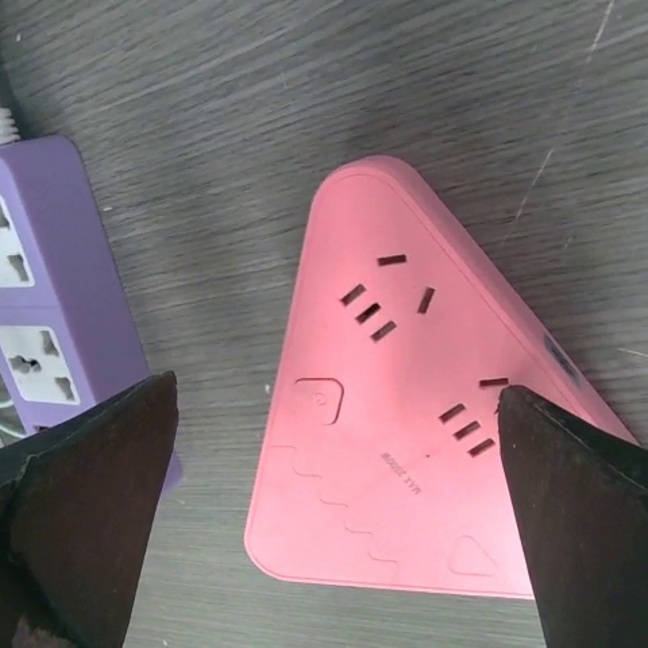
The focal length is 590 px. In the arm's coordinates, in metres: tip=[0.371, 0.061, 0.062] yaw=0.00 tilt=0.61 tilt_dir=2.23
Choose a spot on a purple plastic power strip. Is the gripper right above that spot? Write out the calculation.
Purple plastic power strip: pixel (27, 174)
Going straight down, the gripper lands at: (357, 366)
Offset right in the picture ≈ -0.124 m
Offset up in the picture ≈ 0.043 m
Picture right, in the arm's axes = (cos(yaw), sin(yaw)) = (cos(0.00), sin(0.00)) = (1.000, 0.000)
Picture up, in the arm's axes = (-sin(yaw), cos(yaw)) = (0.000, 1.000)
Move = offset right × picture right + offset up × picture up = -0.124 × (1.000, 0.000) + 0.043 × (0.000, 1.000) = (-0.124, 0.043) m
Goal = tip + move = (0.371, 0.061) + (-0.124, 0.043) = (0.247, 0.104) m
Length of the move = √((-0.124)² + 0.043²) = 0.131 m
Lined up (within 0.02 m)? 0.131 ≥ 0.02, so no
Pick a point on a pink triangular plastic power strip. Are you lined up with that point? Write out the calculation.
Pink triangular plastic power strip: pixel (381, 502)
Going straight down, the gripper lands at: (357, 366)
Offset right in the picture ≈ 0.009 m
Offset up in the picture ≈ -0.042 m
Picture right, in the arm's axes = (cos(yaw), sin(yaw)) = (cos(0.00), sin(0.00)) = (1.000, 0.000)
Picture up, in the arm's axes = (-sin(yaw), cos(yaw)) = (0.000, 1.000)
Move = offset right × picture right + offset up × picture up = 0.009 × (1.000, 0.000) + (-0.042) × (0.000, 1.000) = (0.009, -0.042) m
Goal = tip + move = (0.371, 0.061) + (0.009, -0.042) = (0.380, 0.019) m
Length of the move = √(0.009² + (-0.042)²) = 0.043 m
Lined up (within 0.02 m)? 0.043 ≥ 0.02, so no
